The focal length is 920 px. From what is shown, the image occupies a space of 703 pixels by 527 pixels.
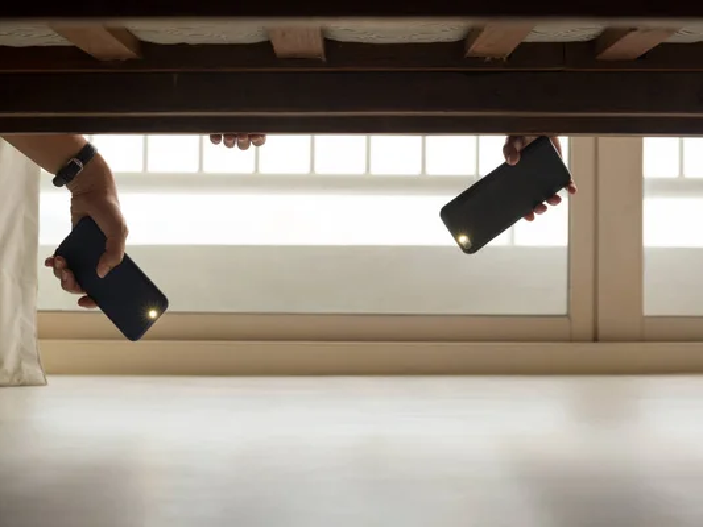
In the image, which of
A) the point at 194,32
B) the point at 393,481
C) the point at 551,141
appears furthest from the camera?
the point at 551,141

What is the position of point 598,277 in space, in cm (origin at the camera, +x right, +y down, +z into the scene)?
(63, 4, 236)

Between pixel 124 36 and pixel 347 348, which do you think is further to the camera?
pixel 347 348

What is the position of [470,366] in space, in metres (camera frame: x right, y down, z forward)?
(0.29, 0.25, 2.25)

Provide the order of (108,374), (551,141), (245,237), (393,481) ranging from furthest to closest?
(245,237), (108,374), (551,141), (393,481)

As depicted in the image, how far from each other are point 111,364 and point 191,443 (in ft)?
3.46

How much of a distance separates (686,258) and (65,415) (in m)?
1.82

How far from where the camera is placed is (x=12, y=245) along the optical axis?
2.00m

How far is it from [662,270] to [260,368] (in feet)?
3.83

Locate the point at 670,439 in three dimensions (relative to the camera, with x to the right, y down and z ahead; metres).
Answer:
(0.43, 0.24, 1.26)

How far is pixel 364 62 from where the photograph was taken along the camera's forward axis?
77 centimetres

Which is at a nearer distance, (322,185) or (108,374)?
(108,374)

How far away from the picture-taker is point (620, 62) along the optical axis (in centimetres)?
77

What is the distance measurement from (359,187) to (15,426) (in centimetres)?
147

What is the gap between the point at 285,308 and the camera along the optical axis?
2.49 m

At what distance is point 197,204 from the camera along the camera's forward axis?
2.68m

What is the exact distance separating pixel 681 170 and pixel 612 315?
0.63 meters

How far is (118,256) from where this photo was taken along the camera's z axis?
1239mm

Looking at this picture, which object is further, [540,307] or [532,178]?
[540,307]

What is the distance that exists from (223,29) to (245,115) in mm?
144

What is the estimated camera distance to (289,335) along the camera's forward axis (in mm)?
2277

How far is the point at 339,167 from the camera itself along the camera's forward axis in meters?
2.68

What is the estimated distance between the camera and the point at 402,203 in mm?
2666
